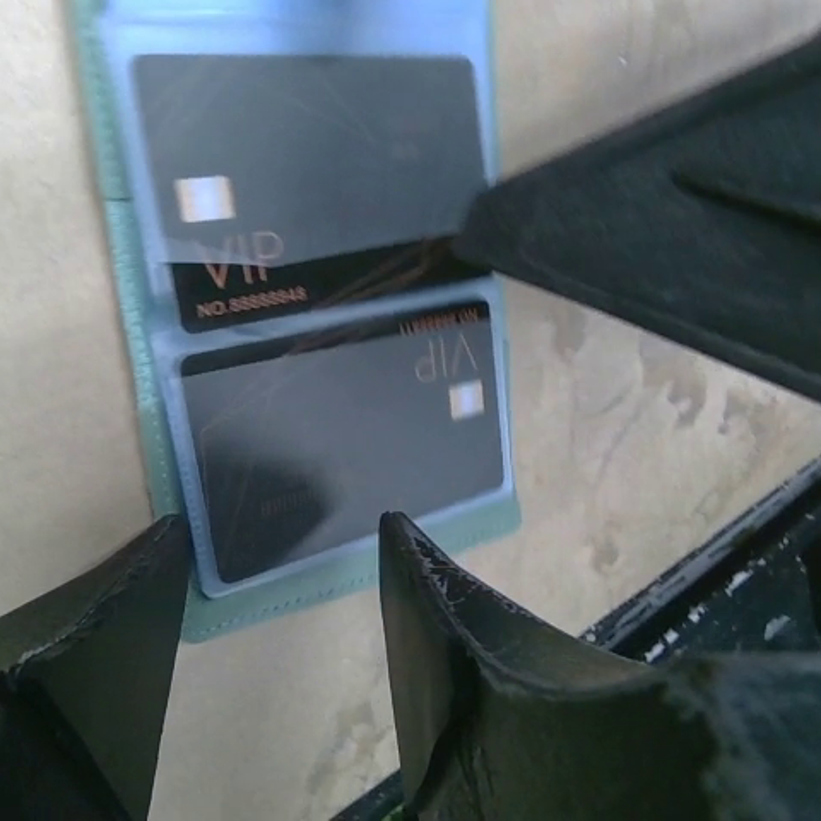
Input: In the wrist camera image, which vertical direction is the card holder at pixel (295, 158) from the black card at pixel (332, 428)? Reply with down or up.
Output: Up
Input: Is the black card to the right or left of the gripper in the image?
Output: Right
